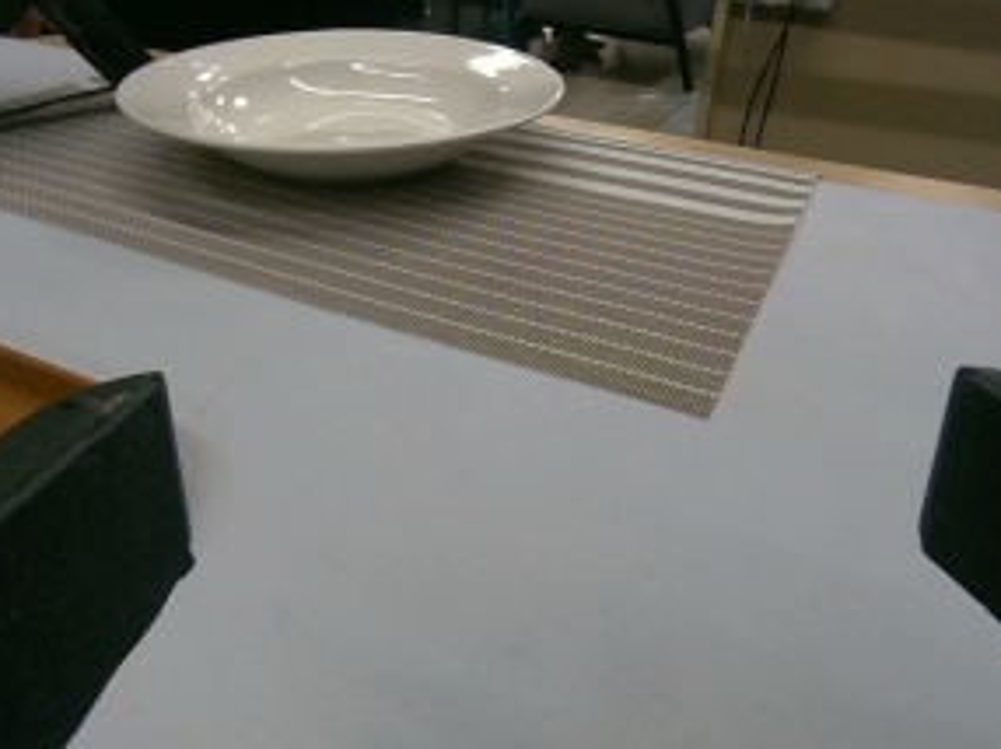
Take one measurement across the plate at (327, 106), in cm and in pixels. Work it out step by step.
Actual size ≈ 19.1 cm
Edges: (120, 106), (551, 106)
Apparent size = 551 - 120 = 431 px
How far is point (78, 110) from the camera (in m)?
0.442
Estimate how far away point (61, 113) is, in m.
0.433
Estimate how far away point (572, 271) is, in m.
0.293
